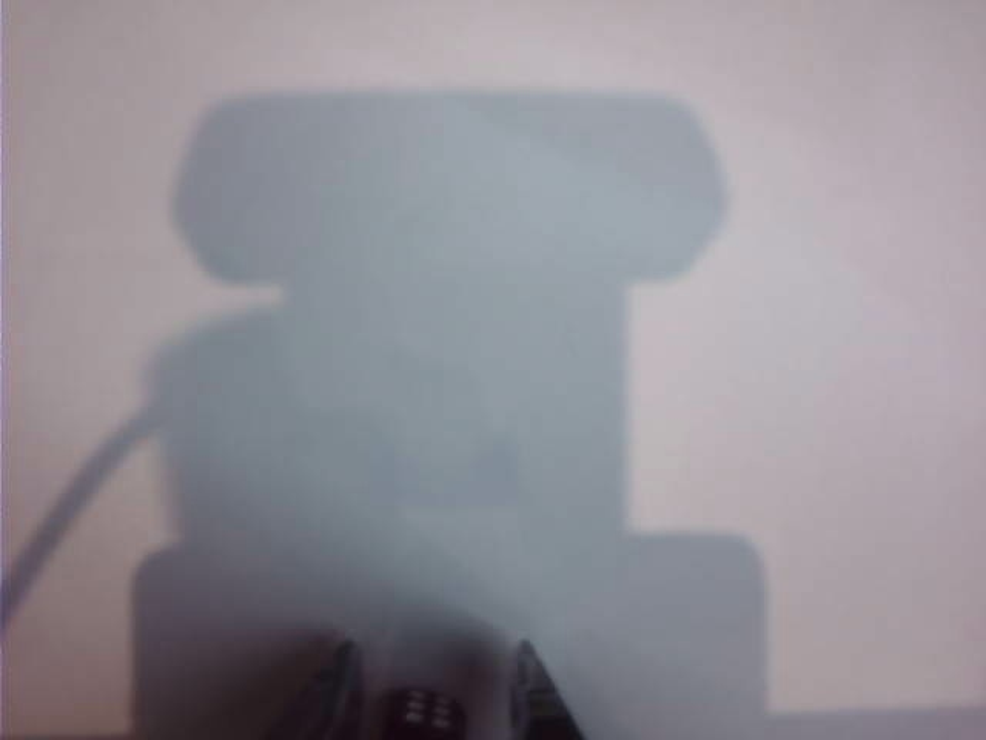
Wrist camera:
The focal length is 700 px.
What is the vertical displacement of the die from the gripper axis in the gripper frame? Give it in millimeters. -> 13 mm down
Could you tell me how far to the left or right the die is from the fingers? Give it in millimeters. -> 2 mm to the left
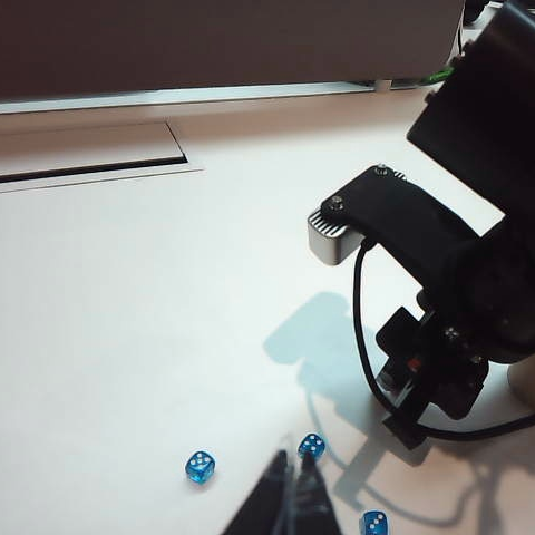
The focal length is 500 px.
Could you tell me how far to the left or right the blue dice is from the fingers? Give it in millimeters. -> 67 mm to the left
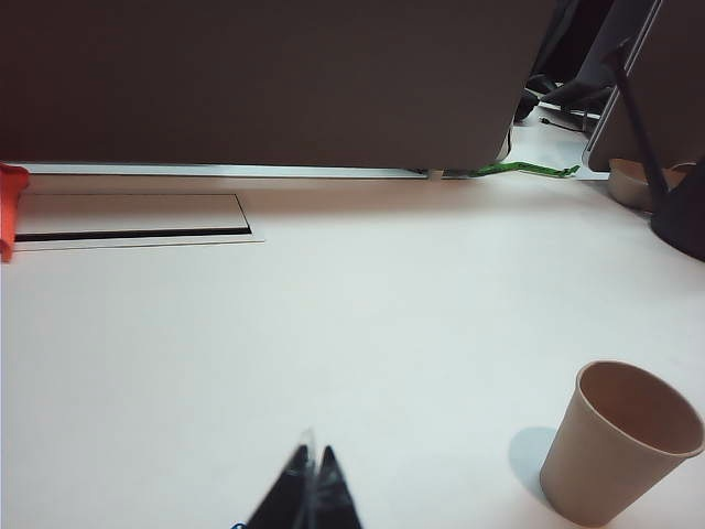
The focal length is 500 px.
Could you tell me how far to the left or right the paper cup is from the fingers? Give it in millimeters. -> 159 mm to the right
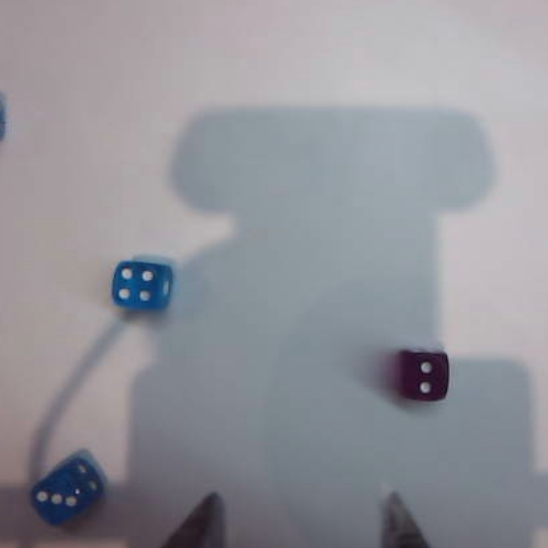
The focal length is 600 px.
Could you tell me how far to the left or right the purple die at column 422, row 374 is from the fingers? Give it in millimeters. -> 23 mm to the right
